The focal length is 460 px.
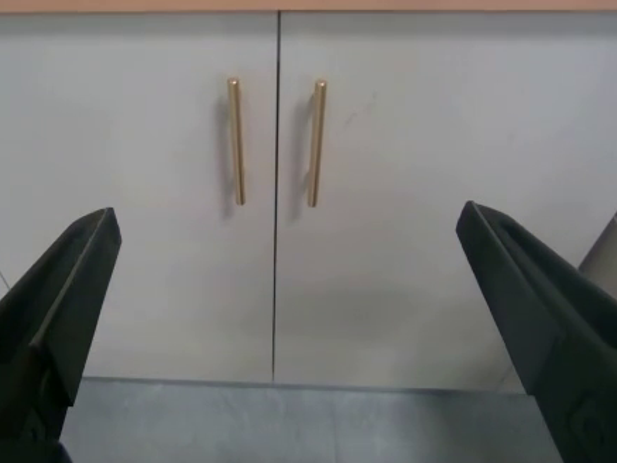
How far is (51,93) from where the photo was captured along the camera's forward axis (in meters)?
0.42

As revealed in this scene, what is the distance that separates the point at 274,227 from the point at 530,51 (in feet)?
1.01

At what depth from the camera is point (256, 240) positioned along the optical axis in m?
0.57

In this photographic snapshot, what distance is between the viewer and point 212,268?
0.60m

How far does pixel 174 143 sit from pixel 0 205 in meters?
0.24

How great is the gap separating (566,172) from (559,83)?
0.12 m

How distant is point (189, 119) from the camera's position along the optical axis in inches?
17.60

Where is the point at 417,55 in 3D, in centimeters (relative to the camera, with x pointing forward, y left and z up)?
(42.1, -9.3, 15.5)

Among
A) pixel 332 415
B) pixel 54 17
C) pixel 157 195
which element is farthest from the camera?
pixel 332 415

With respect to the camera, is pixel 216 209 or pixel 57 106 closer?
pixel 57 106

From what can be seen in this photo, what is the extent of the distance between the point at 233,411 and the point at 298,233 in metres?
0.48

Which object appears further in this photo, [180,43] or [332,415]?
[332,415]

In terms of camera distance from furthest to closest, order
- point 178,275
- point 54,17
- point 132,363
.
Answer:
point 132,363, point 178,275, point 54,17

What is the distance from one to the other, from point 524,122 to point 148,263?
1.511 ft

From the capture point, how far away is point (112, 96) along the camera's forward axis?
424 mm

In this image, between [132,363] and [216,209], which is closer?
[216,209]

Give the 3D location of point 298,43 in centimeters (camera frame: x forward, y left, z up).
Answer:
(40.2, 1.0, 16.3)

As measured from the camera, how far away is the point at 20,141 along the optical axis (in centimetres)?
45.2

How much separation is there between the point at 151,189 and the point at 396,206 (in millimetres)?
280

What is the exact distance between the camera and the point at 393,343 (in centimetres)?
75.1

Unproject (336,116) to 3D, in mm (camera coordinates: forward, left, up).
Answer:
(458, -25, 112)

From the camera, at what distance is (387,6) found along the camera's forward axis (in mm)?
379

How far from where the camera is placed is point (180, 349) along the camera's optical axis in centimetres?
72.9
